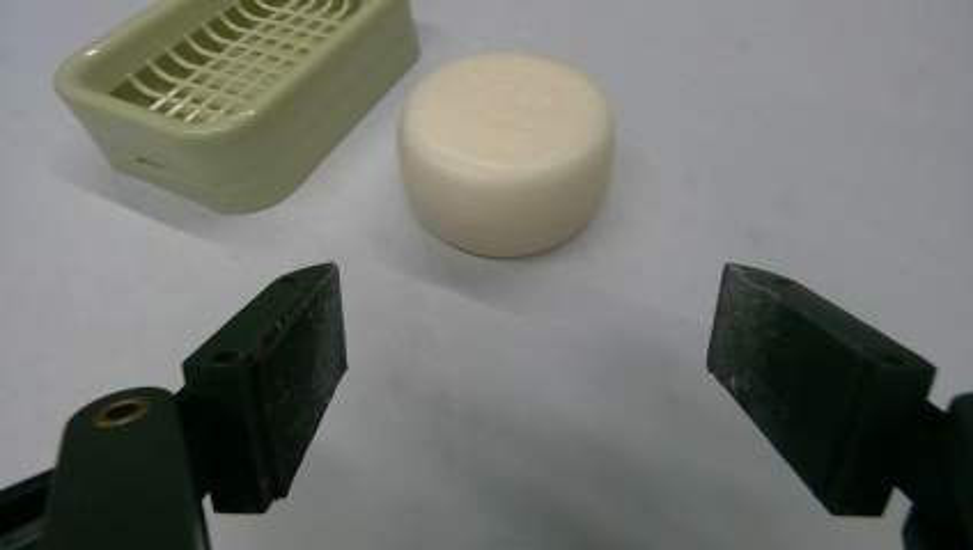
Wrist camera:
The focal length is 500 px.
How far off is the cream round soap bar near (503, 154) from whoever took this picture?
134 millimetres.
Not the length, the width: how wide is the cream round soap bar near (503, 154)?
60 millimetres.
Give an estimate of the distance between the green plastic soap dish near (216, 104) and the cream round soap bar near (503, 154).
123 millimetres.
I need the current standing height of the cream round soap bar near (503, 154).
37 millimetres.
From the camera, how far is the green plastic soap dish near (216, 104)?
187 millimetres.
